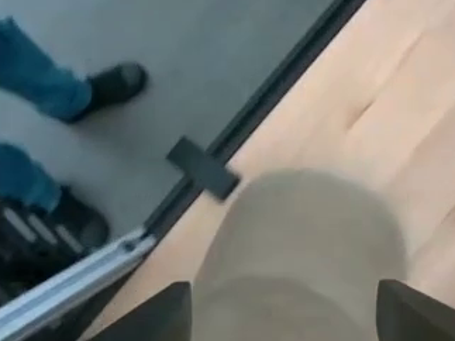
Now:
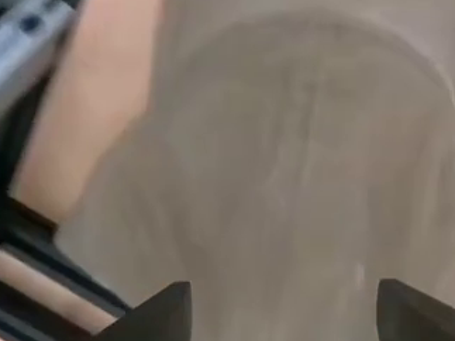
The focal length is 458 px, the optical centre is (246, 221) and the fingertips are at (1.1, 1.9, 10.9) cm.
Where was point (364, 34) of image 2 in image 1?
[315, 298]
